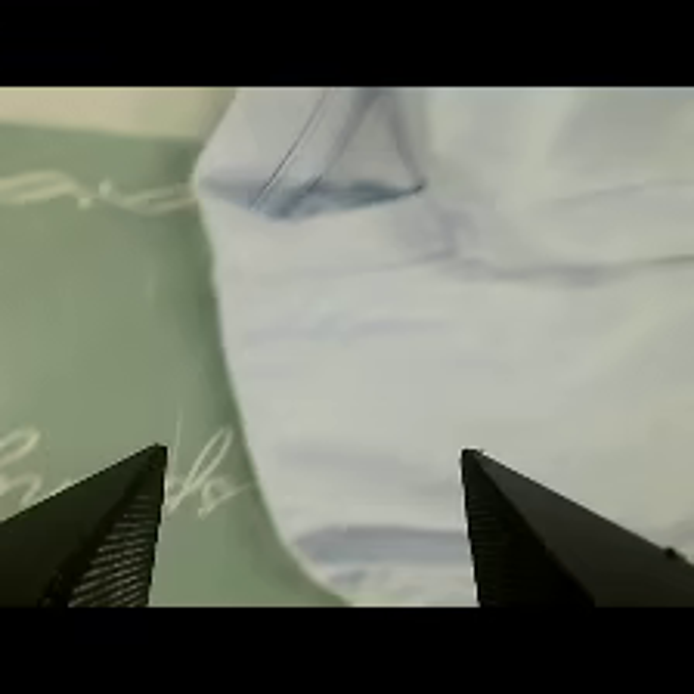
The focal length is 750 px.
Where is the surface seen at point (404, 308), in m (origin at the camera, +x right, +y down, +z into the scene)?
(0.027, -0.017, 0.246)

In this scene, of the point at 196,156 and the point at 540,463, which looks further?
the point at 540,463

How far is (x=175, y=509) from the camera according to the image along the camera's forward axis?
0.927ft

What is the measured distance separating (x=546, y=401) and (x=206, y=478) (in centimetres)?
13.0

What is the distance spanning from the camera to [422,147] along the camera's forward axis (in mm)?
216

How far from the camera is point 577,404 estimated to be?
282mm

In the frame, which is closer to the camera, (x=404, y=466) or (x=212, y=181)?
(x=212, y=181)

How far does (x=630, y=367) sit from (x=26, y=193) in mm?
213

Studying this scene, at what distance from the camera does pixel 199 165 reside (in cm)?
20.7

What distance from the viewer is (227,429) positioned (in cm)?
25.9

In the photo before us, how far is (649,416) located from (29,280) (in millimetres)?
230

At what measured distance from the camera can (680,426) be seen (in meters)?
0.296

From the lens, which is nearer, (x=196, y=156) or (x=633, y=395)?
(x=196, y=156)

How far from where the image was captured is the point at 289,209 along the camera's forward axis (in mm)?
220

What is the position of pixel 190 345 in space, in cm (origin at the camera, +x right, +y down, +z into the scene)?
(-4.3, -0.4, 23.9)

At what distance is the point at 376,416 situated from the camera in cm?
27.1

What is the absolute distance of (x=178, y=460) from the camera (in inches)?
10.56

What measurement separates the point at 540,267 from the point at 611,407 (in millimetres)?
74

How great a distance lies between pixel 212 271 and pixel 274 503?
0.103 metres

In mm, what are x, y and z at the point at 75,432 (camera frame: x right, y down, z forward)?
(-83, 25, 250)

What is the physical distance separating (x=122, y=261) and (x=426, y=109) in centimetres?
9.8
